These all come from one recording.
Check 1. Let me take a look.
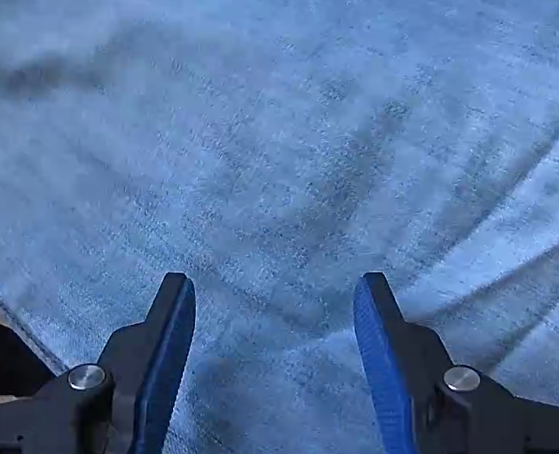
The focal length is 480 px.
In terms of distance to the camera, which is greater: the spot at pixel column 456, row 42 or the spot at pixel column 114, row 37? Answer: Probably the spot at pixel column 114, row 37.
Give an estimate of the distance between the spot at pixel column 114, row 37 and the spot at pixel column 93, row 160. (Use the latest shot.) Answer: Around 5.5cm, point to point.
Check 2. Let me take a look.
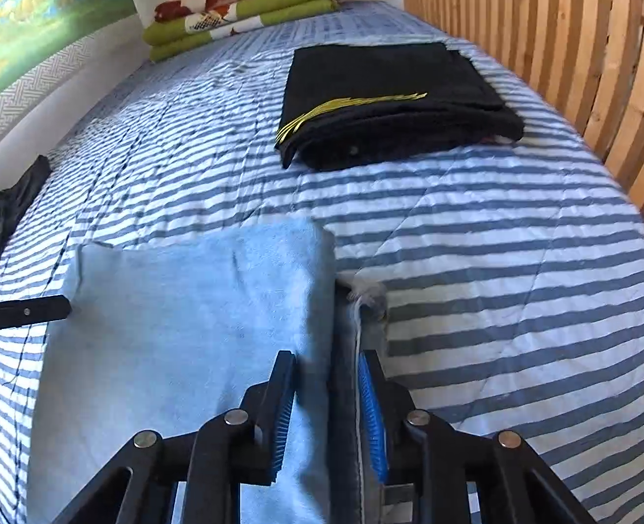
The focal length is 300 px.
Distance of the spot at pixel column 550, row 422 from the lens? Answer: It's about 12.0cm away.
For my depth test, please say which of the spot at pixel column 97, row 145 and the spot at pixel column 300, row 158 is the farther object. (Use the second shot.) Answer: The spot at pixel column 97, row 145 sits farther back.
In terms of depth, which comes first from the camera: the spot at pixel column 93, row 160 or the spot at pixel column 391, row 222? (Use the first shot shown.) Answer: Should be the spot at pixel column 391, row 222.
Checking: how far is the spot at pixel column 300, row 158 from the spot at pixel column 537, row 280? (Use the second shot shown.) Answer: About 21.3cm.
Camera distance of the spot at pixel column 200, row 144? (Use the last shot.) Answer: It's 34.5cm away.
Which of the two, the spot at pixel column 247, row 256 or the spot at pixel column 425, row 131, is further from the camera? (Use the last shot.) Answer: My answer is the spot at pixel column 425, row 131.
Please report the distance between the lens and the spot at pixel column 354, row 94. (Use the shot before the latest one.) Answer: Depth: 14.8cm.
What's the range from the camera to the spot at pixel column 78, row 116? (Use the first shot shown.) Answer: The spot at pixel column 78, row 116 sits about 17.3cm away.
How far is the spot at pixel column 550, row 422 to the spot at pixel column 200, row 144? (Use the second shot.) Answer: The distance is about 43.5cm.
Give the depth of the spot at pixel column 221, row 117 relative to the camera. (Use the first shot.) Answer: Approximately 15.8cm.
